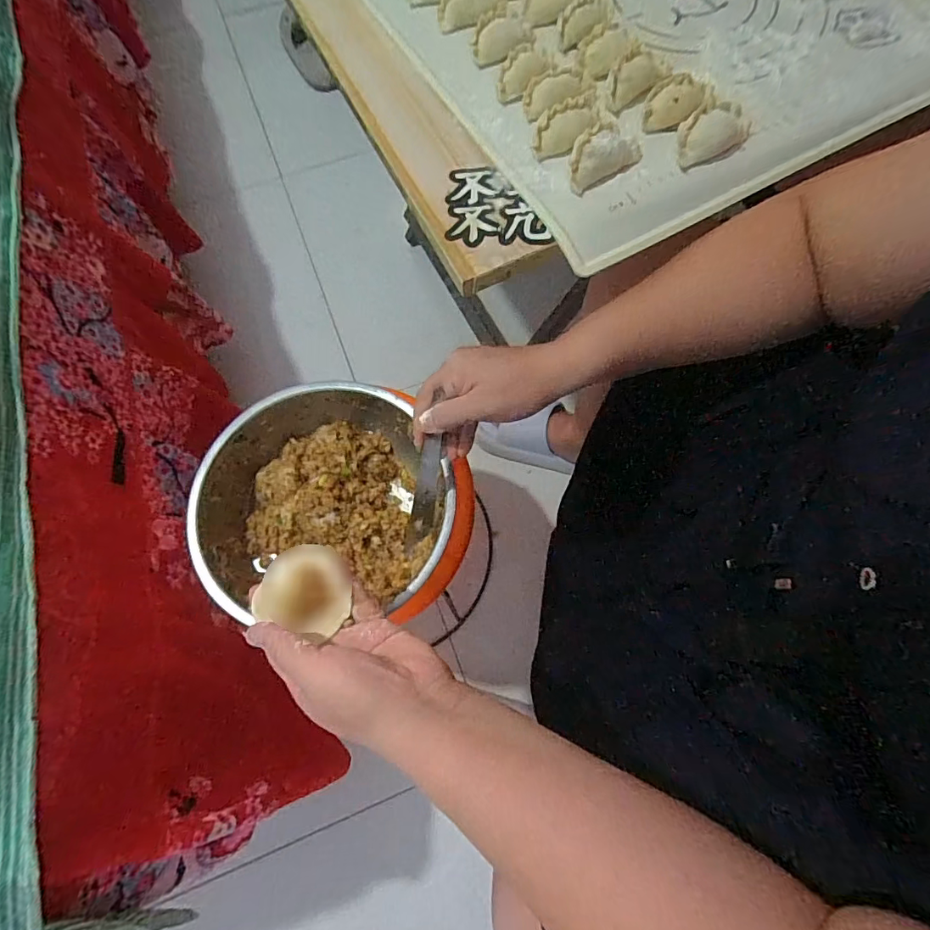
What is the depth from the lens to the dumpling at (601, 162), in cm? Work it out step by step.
Opposite edges: (571, 188), (637, 141)
Real size across the view: about 5.7 cm
Apparent size = sqrt((637 - 571)^2 + (188 - 141)^2) = 81 px
Focal length: about 490 px
Distance from the camera = focal length * real size / apparent size = 490 * 5.7 / 81 = 34.5 cm
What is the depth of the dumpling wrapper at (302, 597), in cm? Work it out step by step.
Opposite edges: (251, 594), (353, 593)
Real size across the view: about 6.7 cm
Apparent size = sqrt((353 - 251)^2 + (594 - 593)^2) = 102 px
Distance from the camera = focal length * real size / apparent size = 490 * 6.7 / 102 = 32.2 cm
